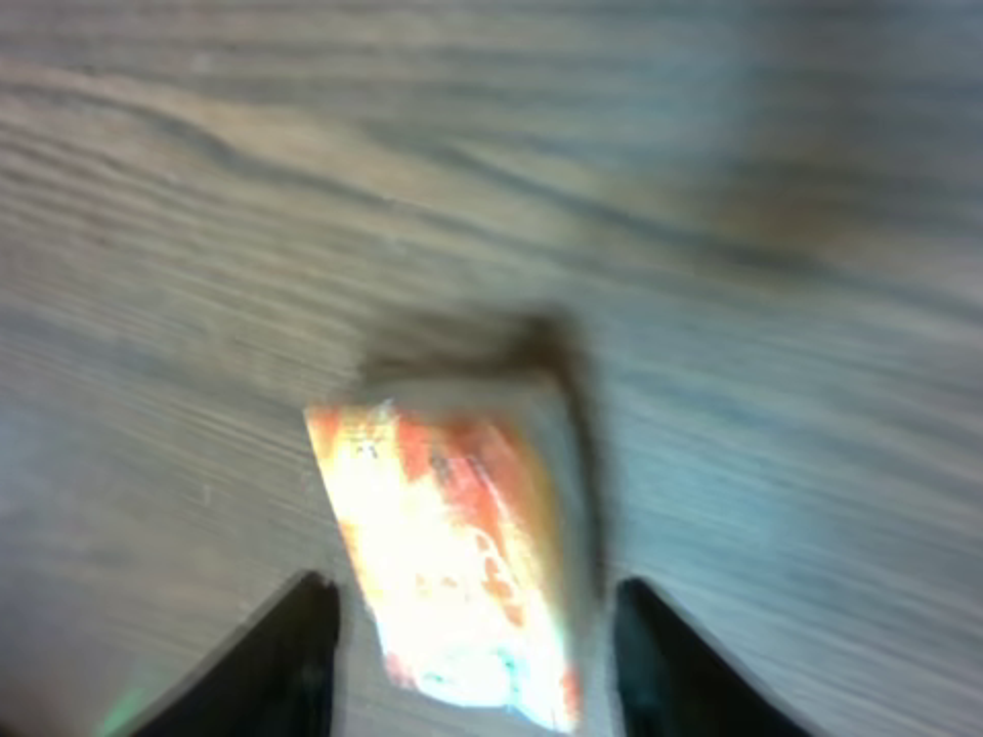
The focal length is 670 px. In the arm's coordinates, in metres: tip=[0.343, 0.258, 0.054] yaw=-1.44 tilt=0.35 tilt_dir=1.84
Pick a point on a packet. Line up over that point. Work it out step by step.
Packet: at (459, 541)
Going straight down, the gripper lands at: (569, 441)
Gap right in the image ≈ -0.016 m
Gap up in the image ≈ -0.015 m
Image right, in the arm's axes = (cos(yaw), sin(yaw)) = (cos(-1.44), sin(-1.44)) = (0.130, -0.991)
Image up, in the arm's axes = (-sin(yaw), cos(yaw)) = (0.991, 0.130)
Move = gap right * image right + gap up * image up = -0.016 * (0.130, -0.991) + (-0.015) * (0.991, 0.130) = (-0.017, 0.014) m
Goal = tip + move = (0.343, 0.258) + (-0.017, 0.014) = (0.326, 0.272) m
Distance to move = sqrt((-0.017)^2 + 0.014^2) = 0.022 m
Lined up before moving (within 0.02 m)? 0.022 >= 0.02, so no
